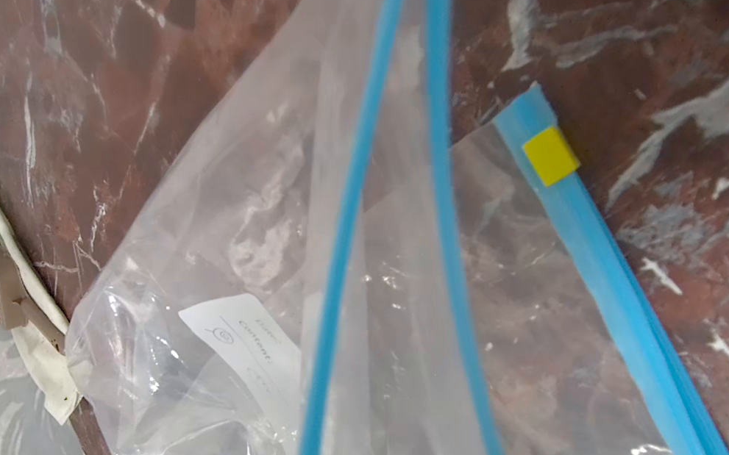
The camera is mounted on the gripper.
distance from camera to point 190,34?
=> Roughly 0.251 metres.
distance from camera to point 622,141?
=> Roughly 0.153 metres.
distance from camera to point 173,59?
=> Roughly 0.263 metres.
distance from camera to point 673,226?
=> Roughly 0.150 metres.
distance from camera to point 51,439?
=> Roughly 0.531 metres.
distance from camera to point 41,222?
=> Roughly 0.422 metres.
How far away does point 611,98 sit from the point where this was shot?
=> Approximately 0.154 metres.
